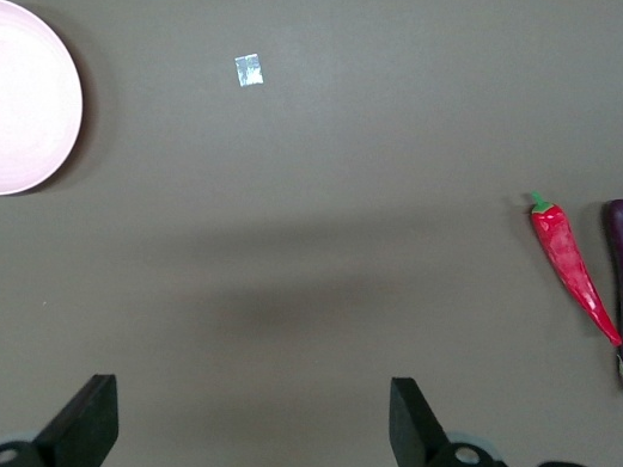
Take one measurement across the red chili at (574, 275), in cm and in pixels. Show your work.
True size ≈ 16.0 cm
Opposite edges: (537, 193), (596, 324)
Size in pixels = sqrt((596 - 537)^2 + (324 - 193)^2) = 144 px
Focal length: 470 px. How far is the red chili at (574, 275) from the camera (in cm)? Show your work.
Distance = focal length * true size / size in pixels = 470 * 16.0 / 144 = 52.2 cm
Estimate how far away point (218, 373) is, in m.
0.542
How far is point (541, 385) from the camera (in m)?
0.535
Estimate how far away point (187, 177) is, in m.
0.505
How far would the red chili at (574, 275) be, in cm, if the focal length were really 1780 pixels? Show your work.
Distance = focal length * true size / size in pixels = 1780 * 16.0 / 144 = 197.8 cm
